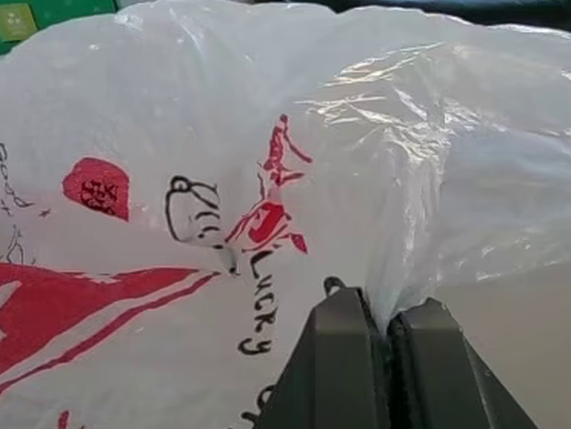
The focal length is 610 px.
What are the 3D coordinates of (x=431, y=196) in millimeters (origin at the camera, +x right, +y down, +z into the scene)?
(24, -3, 101)

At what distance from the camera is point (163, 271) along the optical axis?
0.195 meters

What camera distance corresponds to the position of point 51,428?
0.158 metres

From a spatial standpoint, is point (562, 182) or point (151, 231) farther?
point (151, 231)

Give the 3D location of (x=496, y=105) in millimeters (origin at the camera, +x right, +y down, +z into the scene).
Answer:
(41, -21, 119)

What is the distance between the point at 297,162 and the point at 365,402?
74mm

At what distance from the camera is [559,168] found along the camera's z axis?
11.2cm

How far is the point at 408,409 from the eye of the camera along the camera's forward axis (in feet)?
0.216

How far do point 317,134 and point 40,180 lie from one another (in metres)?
0.119

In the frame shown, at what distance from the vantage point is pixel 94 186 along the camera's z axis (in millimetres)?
201

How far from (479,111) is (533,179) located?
0.057ft

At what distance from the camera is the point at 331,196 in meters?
0.118

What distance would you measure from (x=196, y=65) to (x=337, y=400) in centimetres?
13.9

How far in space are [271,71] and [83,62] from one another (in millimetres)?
64

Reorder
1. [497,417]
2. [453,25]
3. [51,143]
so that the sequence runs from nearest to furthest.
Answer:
[497,417] → [453,25] → [51,143]

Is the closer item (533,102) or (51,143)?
(533,102)

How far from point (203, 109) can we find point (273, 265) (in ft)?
0.211

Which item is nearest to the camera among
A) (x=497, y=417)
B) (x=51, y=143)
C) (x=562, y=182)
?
(x=497, y=417)

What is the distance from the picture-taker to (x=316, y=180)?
0.408 ft

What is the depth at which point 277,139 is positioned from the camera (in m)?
0.140

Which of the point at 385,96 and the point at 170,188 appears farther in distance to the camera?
the point at 170,188

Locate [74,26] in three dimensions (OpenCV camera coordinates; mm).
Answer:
(-66, -59, 199)

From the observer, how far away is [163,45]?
0.614 feet
